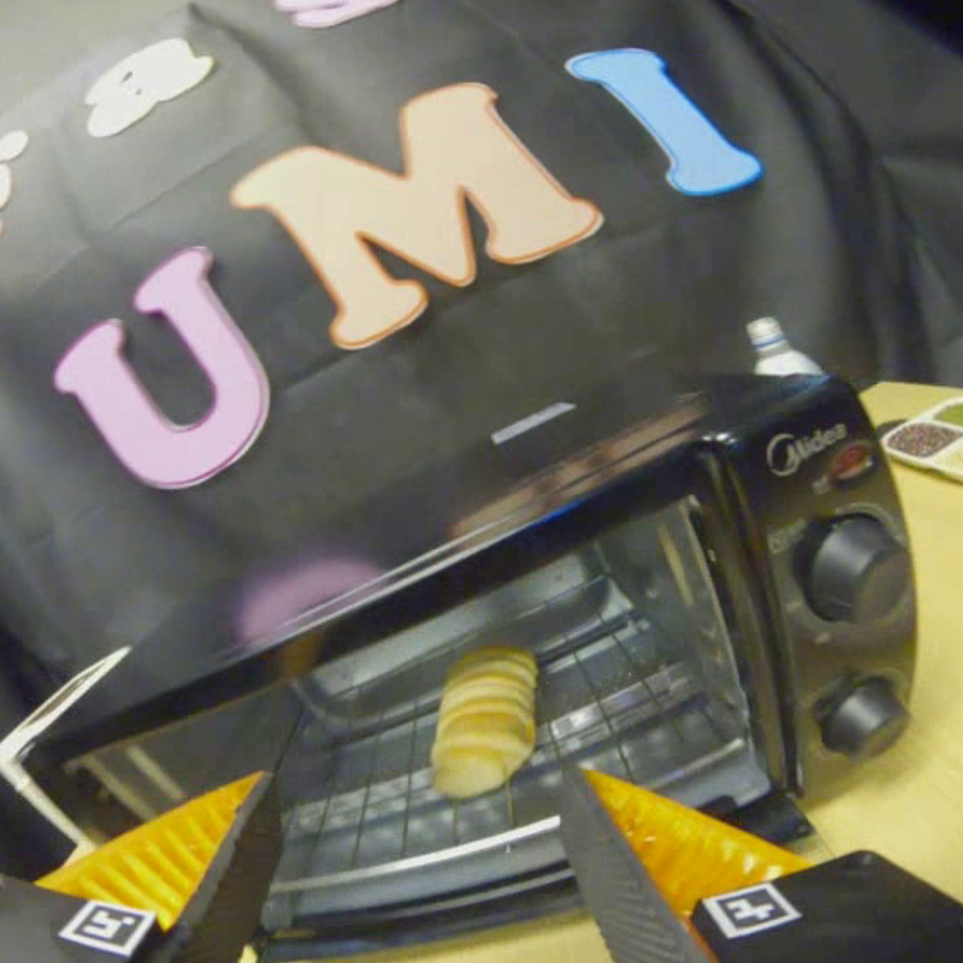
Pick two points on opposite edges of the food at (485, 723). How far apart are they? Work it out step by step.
True span: about 4.2 cm
Edges: (439, 722), (535, 725)
Span in pixels = sqrt((535 - 439)^2 + (725 - 722)^2) = 96 px
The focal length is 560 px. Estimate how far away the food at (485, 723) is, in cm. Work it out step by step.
Distance from the camera = focal length * true span / span in pixels = 560 * 4.2 / 96 = 24.5 cm
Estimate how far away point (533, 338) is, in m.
0.57
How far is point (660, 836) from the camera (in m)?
0.10
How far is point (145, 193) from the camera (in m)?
0.53
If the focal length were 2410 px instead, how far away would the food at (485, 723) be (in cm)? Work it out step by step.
Distance from the camera = focal length * true span / span in pixels = 2410 * 4.2 / 96 = 105.4 cm
